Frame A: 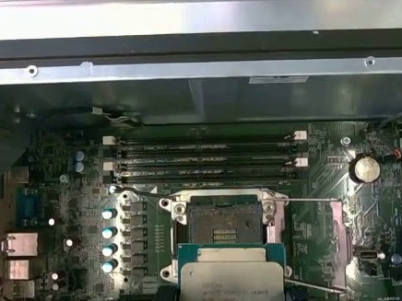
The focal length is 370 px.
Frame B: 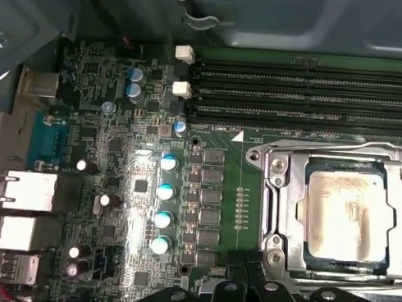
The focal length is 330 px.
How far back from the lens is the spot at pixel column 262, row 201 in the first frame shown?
285 mm
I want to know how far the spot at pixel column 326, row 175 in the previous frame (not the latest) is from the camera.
290 mm
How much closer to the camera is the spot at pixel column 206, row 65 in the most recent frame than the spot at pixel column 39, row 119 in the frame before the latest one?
76 mm
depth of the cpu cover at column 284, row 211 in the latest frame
163 mm
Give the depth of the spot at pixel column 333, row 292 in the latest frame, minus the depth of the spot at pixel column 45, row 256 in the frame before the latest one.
-182 mm
